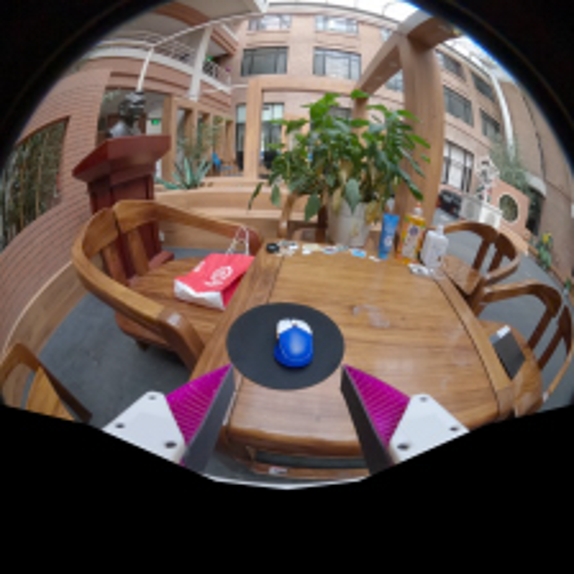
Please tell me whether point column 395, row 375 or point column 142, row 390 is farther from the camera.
Looks like point column 142, row 390.
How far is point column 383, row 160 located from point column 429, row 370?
I get 89.7 centimeters.
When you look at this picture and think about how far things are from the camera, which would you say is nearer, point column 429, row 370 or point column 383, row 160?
Point column 429, row 370 is in front.
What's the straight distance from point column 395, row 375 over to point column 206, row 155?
Approximately 650.1 centimeters.
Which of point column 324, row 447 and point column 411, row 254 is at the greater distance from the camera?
Probably point column 411, row 254.
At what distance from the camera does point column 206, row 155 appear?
507.6 centimeters.
